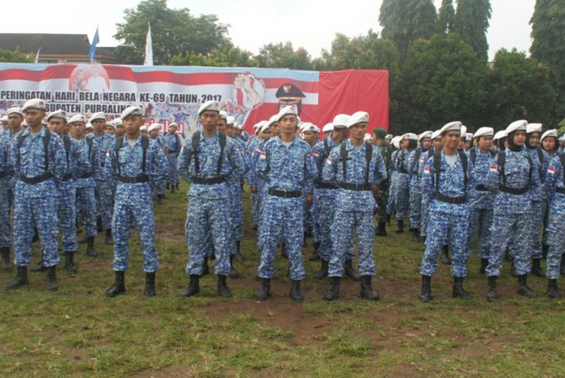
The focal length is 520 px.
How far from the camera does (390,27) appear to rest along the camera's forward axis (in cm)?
4364

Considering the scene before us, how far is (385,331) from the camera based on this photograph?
5.77 metres

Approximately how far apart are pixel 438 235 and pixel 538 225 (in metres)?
2.75

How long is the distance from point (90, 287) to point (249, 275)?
2.27m

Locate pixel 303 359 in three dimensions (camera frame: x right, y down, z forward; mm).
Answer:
(198, 1598, 4952)

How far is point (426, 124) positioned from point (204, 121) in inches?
1018

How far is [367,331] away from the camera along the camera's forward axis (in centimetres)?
575

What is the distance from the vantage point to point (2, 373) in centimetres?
455

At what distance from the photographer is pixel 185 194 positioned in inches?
658

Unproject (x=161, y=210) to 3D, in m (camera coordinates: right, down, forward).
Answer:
(-3.17, 0.55, 13.75)

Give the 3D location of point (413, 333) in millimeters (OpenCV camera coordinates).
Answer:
(1418, 1568, 5720)

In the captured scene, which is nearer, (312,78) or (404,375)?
(404,375)

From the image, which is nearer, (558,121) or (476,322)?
(476,322)

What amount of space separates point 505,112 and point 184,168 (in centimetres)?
2949

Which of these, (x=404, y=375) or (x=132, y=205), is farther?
(x=132, y=205)

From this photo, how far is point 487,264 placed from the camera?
347 inches

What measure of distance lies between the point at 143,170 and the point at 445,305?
164 inches

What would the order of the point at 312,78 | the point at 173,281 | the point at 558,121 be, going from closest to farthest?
the point at 173,281 < the point at 312,78 < the point at 558,121

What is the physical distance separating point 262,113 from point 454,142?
12.9m

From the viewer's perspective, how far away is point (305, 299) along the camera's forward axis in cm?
682

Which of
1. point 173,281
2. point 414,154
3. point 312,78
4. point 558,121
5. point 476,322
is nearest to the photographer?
point 476,322

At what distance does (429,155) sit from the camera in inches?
318

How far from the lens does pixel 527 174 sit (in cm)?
717
